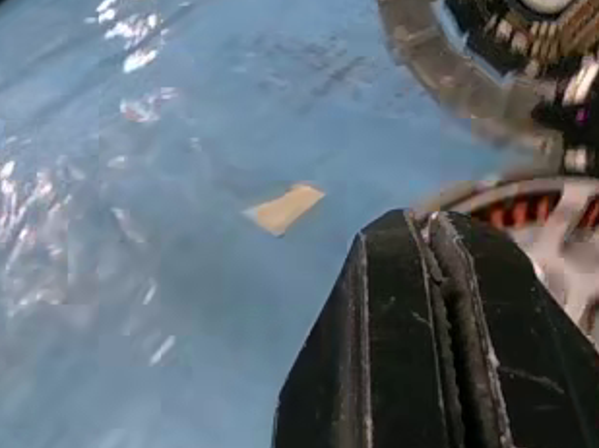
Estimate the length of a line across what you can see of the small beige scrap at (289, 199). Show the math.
Real span: about 2.4 cm
Endpoints: (260, 226), (306, 184)
Apparent span = sqrt((306 - 260)^2 + (226 - 184)^2) = 62 px
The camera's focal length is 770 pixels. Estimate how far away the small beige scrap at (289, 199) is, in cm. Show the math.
Distance from the camera = focal length * real span / apparent span = 770 * 2.4 / 62 = 29.8 cm
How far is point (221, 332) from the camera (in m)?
0.243
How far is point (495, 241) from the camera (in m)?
0.086
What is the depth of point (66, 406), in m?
0.243
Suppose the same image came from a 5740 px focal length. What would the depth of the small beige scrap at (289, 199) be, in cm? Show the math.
Distance from the camera = focal length * real span / apparent span = 5740 * 2.4 / 62 = 222.2 cm
